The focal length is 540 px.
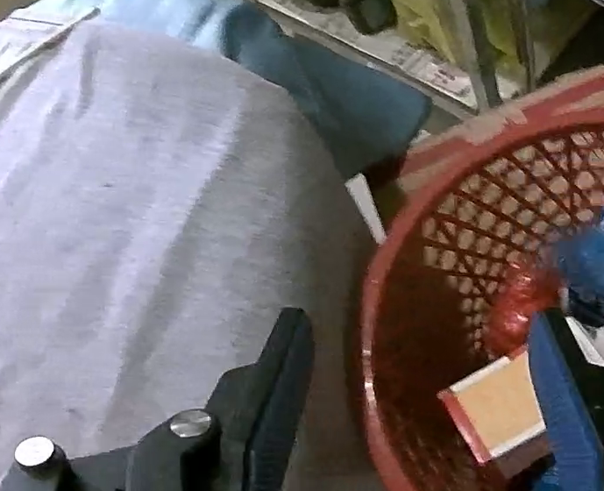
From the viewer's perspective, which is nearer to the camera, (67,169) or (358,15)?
(67,169)

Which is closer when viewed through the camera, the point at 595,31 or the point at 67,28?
the point at 67,28

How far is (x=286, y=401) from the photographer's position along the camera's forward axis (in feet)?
0.315

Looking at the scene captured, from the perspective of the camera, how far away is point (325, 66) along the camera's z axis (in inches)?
18.22

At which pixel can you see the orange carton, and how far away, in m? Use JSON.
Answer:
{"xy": [496, 411], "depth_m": 0.240}

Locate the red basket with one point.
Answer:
[603,354]

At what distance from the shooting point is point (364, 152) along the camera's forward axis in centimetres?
42.0

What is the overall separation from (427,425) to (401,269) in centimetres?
8.0

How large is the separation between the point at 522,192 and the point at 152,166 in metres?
0.208

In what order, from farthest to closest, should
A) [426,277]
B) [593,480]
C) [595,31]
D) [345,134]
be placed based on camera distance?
[595,31]
[345,134]
[426,277]
[593,480]

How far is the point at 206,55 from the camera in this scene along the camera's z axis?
0.952ft

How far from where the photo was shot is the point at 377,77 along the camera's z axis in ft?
1.639

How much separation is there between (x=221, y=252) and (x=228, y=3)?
7.45 inches

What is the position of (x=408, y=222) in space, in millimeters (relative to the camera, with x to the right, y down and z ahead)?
(53, -11, 266)

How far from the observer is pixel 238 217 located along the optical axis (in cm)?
23.9

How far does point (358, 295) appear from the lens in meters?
0.262

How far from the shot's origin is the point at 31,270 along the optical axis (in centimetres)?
30.2

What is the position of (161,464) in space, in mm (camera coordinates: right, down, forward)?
(-22, 33, 74)

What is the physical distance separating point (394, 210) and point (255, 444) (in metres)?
0.365
